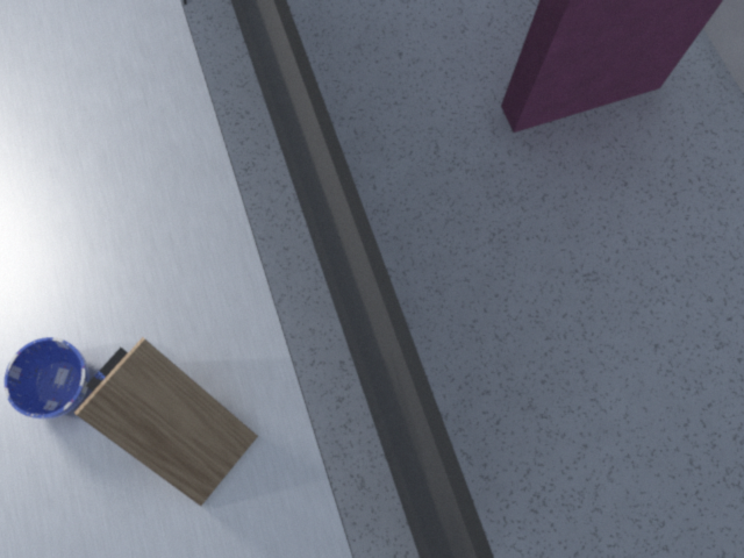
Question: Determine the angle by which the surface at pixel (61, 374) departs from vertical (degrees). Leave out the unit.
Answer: 90

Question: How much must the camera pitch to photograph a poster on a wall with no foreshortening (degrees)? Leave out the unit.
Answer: 71

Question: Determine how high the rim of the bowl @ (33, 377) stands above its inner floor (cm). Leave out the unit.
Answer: 5.5

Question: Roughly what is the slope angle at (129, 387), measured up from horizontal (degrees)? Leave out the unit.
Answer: 44

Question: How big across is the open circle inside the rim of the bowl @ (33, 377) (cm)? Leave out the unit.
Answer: 11.5

